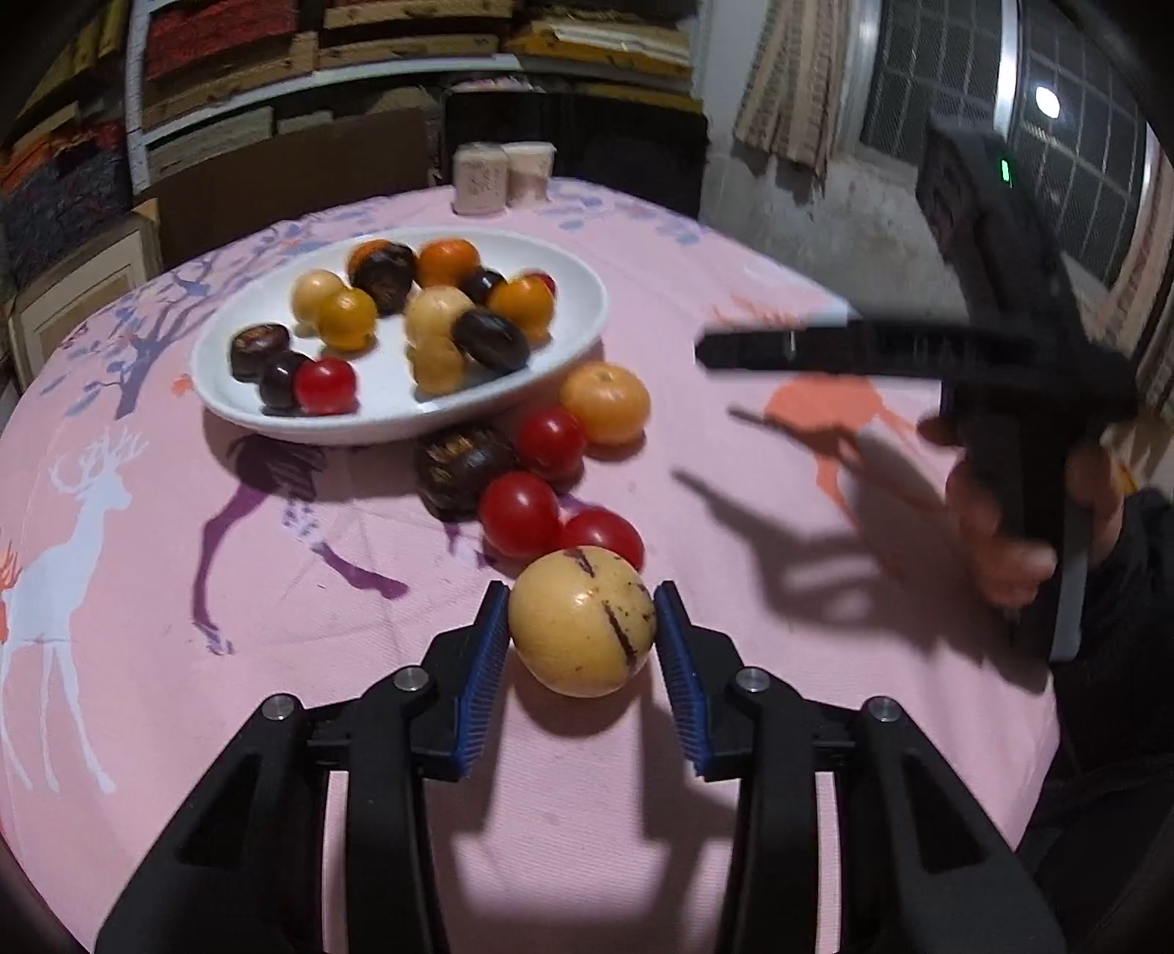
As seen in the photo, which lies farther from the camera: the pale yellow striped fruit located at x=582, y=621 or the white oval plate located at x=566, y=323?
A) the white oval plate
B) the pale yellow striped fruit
A
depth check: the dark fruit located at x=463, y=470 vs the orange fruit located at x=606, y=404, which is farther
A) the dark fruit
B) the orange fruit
B
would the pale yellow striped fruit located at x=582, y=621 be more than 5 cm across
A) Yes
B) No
B
